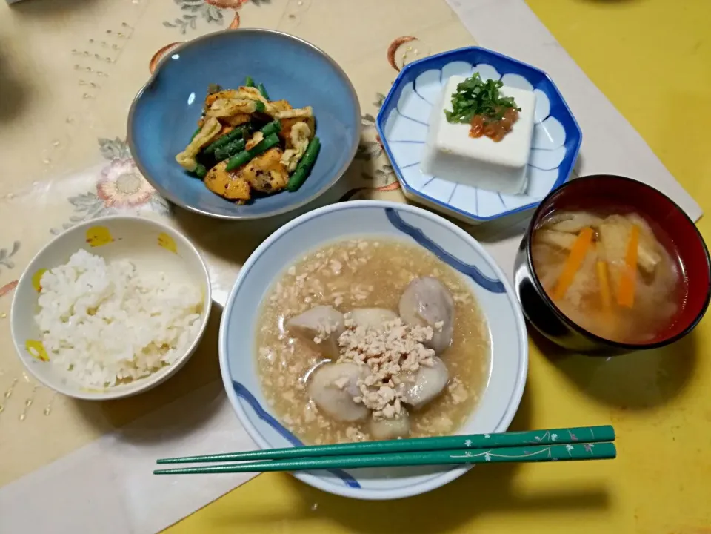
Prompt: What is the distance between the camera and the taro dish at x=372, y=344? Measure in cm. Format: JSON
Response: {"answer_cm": 36.9}

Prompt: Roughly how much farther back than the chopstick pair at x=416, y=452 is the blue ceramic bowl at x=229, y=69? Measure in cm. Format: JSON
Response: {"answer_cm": 13.5}

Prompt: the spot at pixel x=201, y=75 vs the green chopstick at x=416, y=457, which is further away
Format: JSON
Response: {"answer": "spot at pixel x=201, y=75"}

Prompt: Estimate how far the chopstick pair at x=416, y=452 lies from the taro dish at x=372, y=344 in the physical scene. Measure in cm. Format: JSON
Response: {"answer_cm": 6.2}

